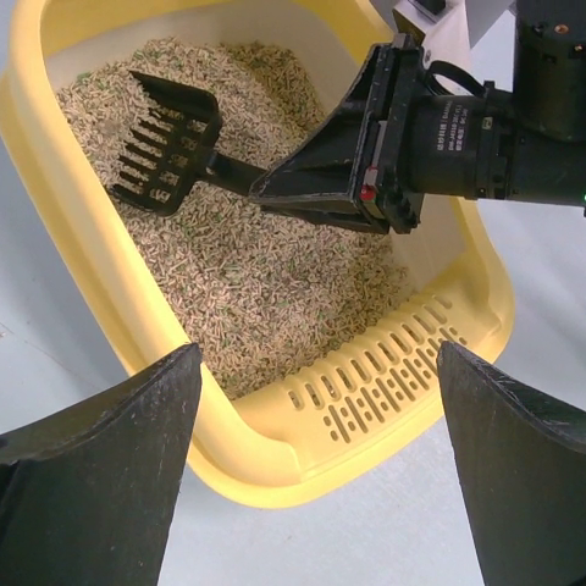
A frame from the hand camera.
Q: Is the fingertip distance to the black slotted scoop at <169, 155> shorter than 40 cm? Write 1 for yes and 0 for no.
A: 1
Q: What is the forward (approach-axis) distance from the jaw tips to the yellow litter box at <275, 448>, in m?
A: 0.025 m.
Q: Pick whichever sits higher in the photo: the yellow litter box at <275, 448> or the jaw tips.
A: The jaw tips.
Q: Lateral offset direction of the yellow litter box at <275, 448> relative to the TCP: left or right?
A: Left.
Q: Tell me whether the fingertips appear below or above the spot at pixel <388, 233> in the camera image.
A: Below.
